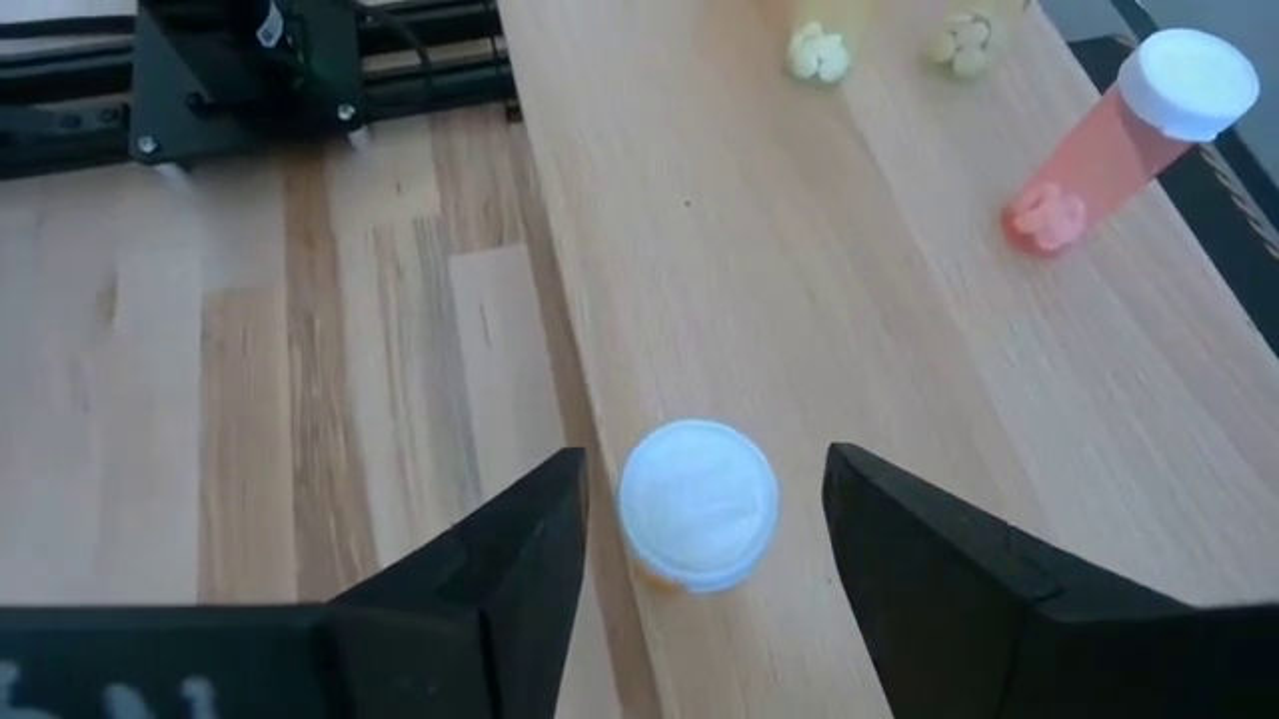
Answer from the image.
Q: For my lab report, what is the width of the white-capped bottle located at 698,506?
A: It's about 2.6 cm across.
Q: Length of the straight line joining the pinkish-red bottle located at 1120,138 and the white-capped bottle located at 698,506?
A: Just about 14.1 cm.
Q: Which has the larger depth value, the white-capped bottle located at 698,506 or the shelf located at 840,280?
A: The shelf is the farther one.
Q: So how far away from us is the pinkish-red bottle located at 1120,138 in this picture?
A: I'd say 15.6 cm.
